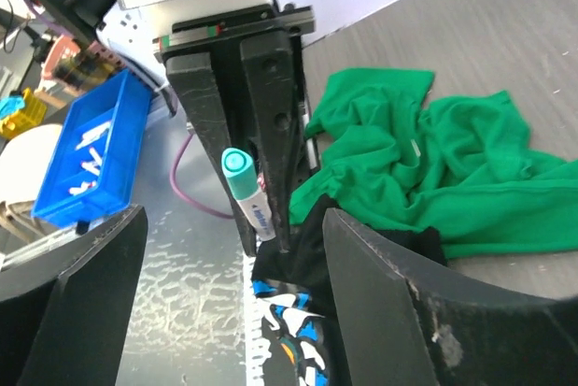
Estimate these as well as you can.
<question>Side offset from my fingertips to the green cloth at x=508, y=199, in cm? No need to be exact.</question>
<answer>right 26 centimeters</answer>
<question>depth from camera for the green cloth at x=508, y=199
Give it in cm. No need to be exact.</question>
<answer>approximately 38 centimeters</answer>
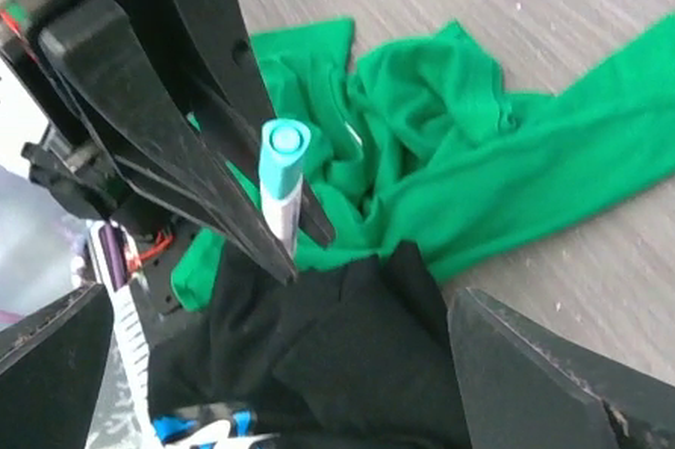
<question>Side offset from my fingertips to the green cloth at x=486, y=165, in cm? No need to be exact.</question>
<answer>right 13 centimeters</answer>
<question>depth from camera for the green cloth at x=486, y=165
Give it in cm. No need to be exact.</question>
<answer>approximately 41 centimeters</answer>
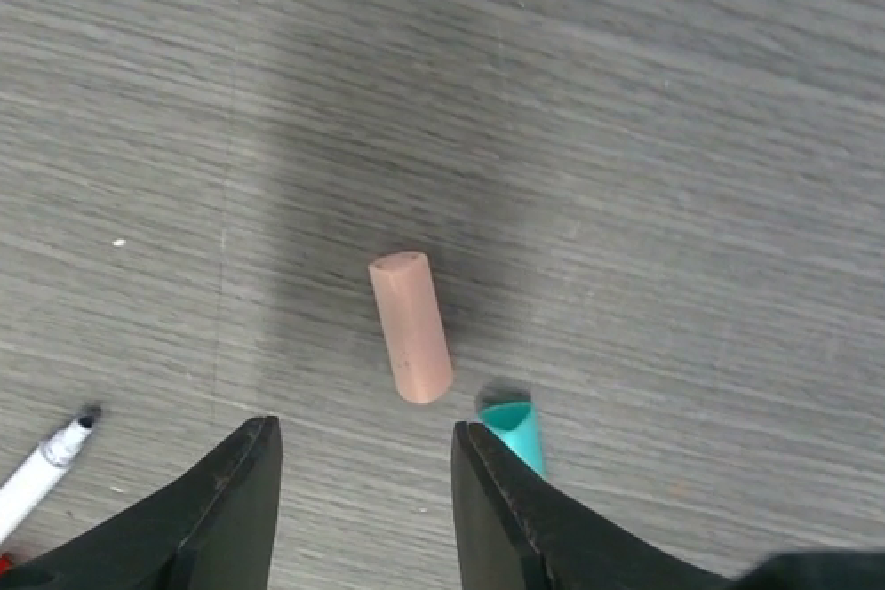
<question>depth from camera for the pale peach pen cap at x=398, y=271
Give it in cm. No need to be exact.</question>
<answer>approximately 15 centimeters</answer>
